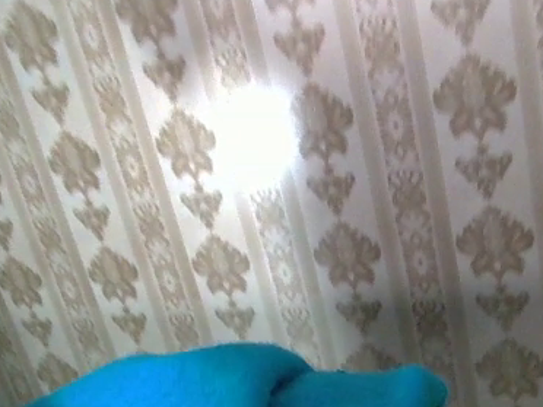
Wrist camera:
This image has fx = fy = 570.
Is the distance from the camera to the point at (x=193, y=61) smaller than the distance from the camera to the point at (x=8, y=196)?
yep

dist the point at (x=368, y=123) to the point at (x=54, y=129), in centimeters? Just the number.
34.2

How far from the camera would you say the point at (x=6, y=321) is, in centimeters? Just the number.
76.8

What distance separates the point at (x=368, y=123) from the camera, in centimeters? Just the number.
50.3

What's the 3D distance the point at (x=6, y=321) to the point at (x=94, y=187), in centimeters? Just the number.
25.9

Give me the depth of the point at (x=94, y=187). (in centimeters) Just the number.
64.0

